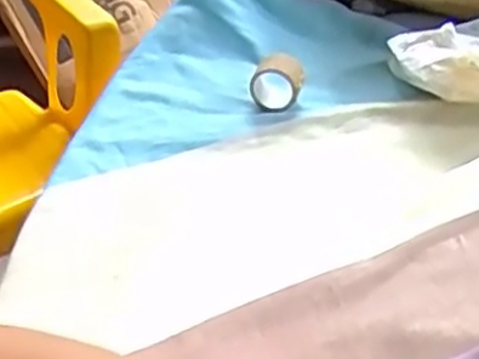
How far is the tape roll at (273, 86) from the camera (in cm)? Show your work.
Edges: (278, 52), (278, 112)
True size ≈ 4.0 cm
Apparent size = 112 − 52 = 60 px
Focal length ≈ 810 px
Depth = focal length × true size / apparent size = 810 × 4.0 / 60 = 54.0 cm
